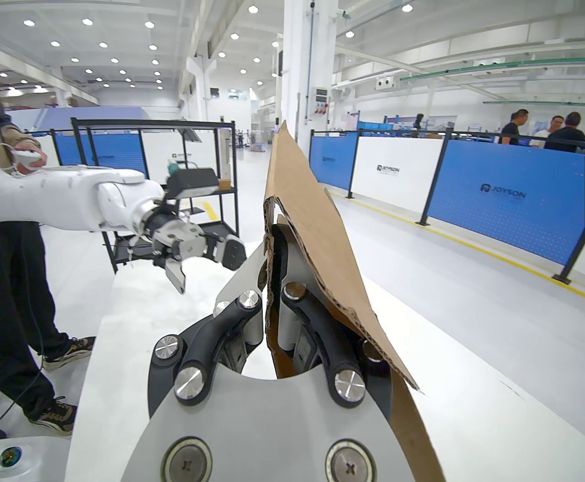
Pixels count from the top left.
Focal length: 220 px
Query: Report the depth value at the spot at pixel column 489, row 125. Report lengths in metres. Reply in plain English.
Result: The depth of the spot at pixel column 489, row 125 is 3.30 metres.
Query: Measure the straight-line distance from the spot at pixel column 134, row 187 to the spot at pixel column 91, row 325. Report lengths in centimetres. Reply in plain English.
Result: As the crow flies, the spot at pixel column 134, row 187 to the spot at pixel column 91, row 325 is 129 centimetres.
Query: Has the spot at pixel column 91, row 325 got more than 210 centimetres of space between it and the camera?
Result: no
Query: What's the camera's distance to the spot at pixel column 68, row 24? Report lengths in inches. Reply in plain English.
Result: In camera coordinates, the spot at pixel column 68, row 24 has a depth of 139 inches.
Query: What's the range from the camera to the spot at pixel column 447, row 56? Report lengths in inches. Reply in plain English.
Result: The spot at pixel column 447, row 56 lies at roughly 137 inches from the camera.
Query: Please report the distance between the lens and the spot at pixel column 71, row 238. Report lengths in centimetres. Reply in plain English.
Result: The range from the camera to the spot at pixel column 71, row 238 is 225 centimetres.
